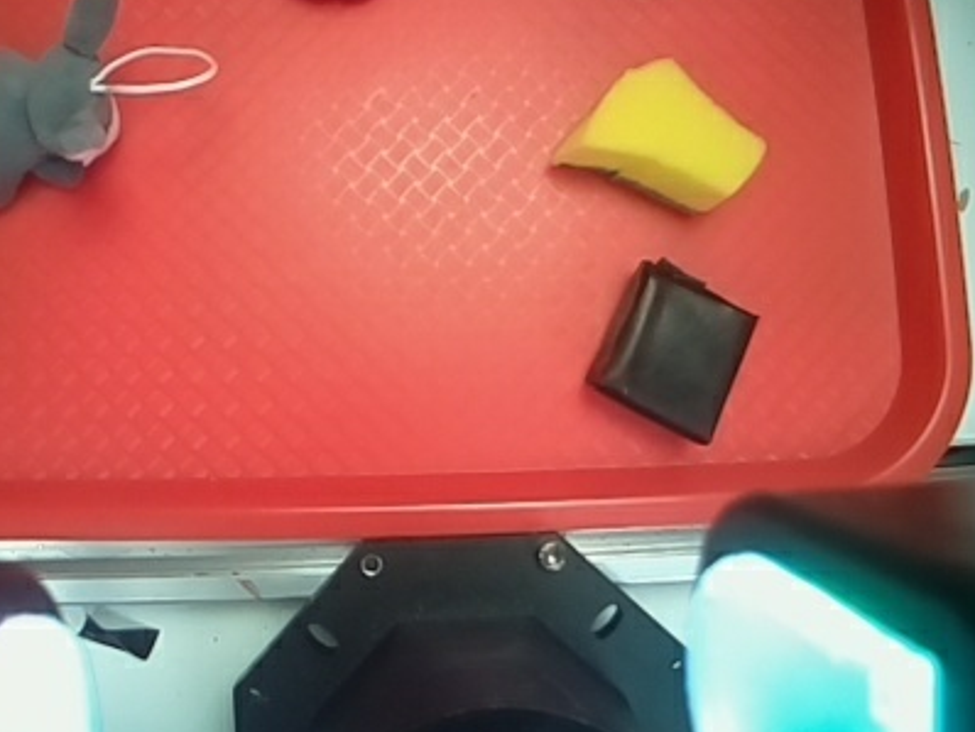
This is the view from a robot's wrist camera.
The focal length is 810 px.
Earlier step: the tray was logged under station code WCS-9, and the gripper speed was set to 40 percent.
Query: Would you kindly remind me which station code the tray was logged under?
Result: It was WCS-9.
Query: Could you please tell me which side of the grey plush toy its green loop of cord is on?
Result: The cord loop is white, not green; it's on the right side.
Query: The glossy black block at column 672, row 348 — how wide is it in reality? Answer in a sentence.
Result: The real-world width of the glossy black block at column 672, row 348 is close to 4.5 cm.
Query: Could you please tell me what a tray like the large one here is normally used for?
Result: It is normally used for carrying or holding items such as food and dishes.
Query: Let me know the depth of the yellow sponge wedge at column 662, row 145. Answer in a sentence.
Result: The camera sees the yellow sponge wedge at column 662, row 145 at a depth of 27.1 cm.
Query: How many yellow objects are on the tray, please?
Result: Just one.
